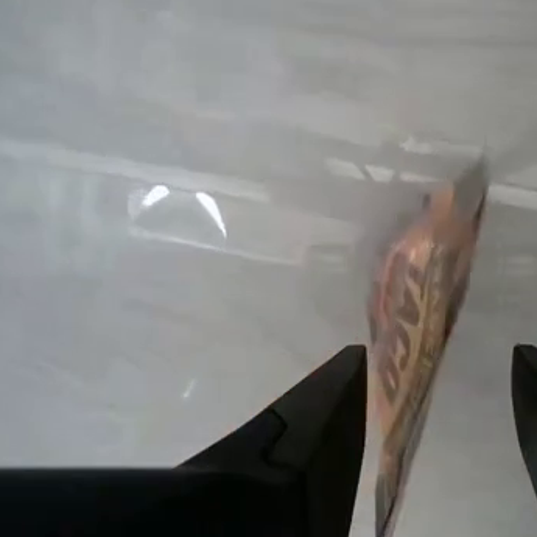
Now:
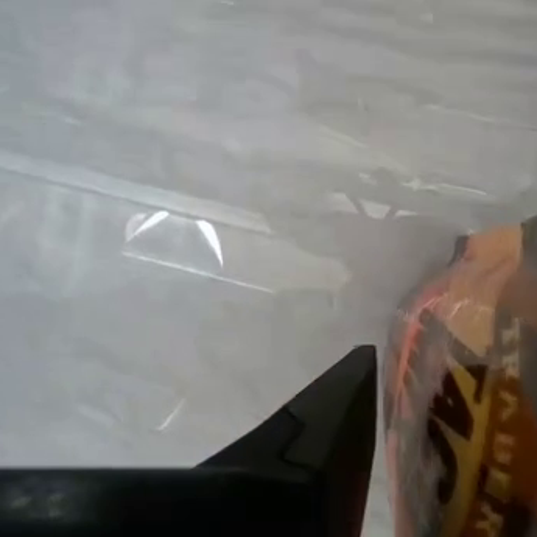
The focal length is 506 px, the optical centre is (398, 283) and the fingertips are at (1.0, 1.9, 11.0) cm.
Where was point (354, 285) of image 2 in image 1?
[348, 244]
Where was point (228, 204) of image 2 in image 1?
[227, 180]
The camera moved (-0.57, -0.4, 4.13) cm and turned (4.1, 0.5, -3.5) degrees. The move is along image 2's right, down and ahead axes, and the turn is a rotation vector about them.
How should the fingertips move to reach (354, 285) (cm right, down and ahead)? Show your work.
Match in image 1: (348, 244)
Lens distortion: small, but the parallax is too slight for a reliable depth
Depth by eye ≈ 16.5 cm
Right of the camera = (x - centre x) × depth / focal length = (354 - 398) × 16.5 / 506 = -1.4 cm
Down from the camera = (y - centre y) × depth / focal length = (285 - 283) × 16.5 / 506 = 0.1 cm
From the fingertips = (right, down, depth) - fingertips = (-1.4, 0.1, 16.5) - (1.0, 1.9, 11.0) = (-2.4, -1.8, 5.5) cm
Between the fingers? no
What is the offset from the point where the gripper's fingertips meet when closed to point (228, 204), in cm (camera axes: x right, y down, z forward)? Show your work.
Match in image 1: (227, 180)
Lens distortion: small
With the camera's turn undone = (227, 180) rotated by (-4.1, -0.5, 3.5) degrees = (230, 207)
Shift in y = 207 - 204 = 3 px, too small to triangulate
Depth by eye ≈ 16.4 cm
Right of the camera = (x - centre x) × depth / focal length = (228 - 398) × 16.4 / 506 = -5.5 cm
Down from the camera = (y - centre y) × depth / focal length = (204 - 283) × 16.4 / 506 = -2.6 cm
From the fingertips = (right, down, depth) - fingertips = (-5.5, -2.6, 16.4) - (1.0, 1.9, 11.0) = (-6.5, -4.5, 5.4) cm
Between the fingers? no
